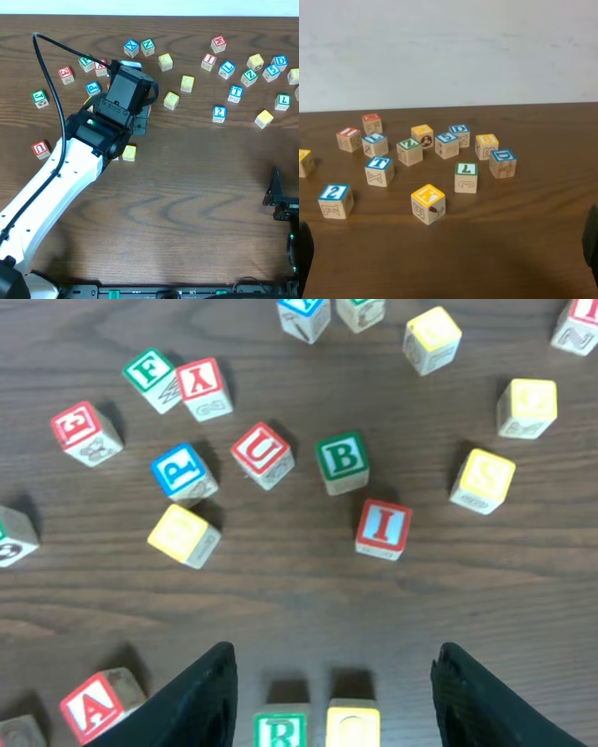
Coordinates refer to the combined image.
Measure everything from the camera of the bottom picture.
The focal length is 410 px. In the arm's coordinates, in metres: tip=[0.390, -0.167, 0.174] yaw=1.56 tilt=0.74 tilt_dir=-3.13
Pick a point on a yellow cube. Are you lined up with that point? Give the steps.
Yellow cube: pixel (354, 723)
Going straight down, the gripper lands at: (335, 650)
Offset right in the picture: about 0.011 m
Offset up in the picture: about -0.040 m
Picture right, in the arm's axes = (cos(yaw), sin(yaw)) = (cos(1.56), sin(1.56)) = (0.011, 1.000)
Picture up, in the arm's axes = (-sin(yaw), cos(yaw)) = (-1.000, 0.011)
Move = offset right * picture right + offset up * picture up = 0.011 * (0.011, 1.000) + (-0.040) * (-1.000, 0.011) = (0.040, 0.011) m
Target = tip + move = (0.390, -0.167) + (0.040, 0.011) = (0.430, -0.156) m
Distance to move = sqrt(0.040^2 + 0.011^2) = 0.041 m
Lined up (within 0.02 m)? 0.041 >= 0.02, so no
